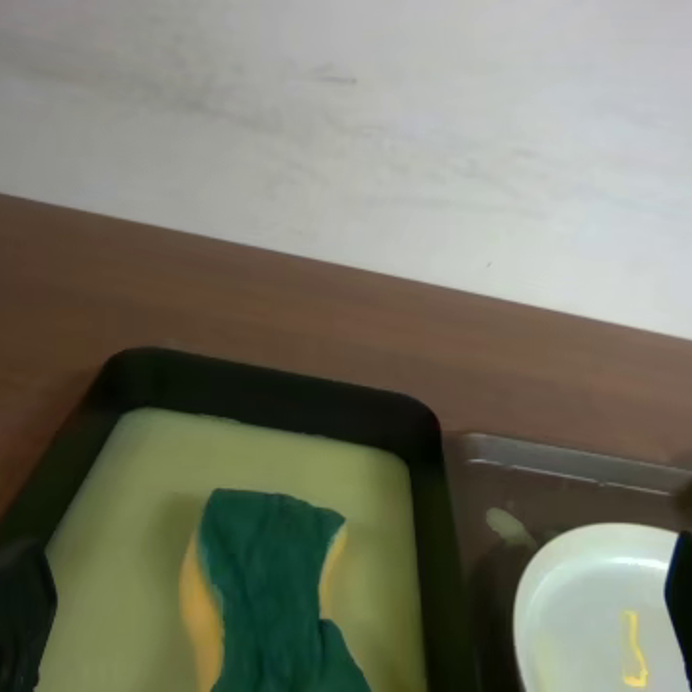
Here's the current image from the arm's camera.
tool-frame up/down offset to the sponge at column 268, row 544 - down: 0.12 m
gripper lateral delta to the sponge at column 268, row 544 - left: 0.04 m
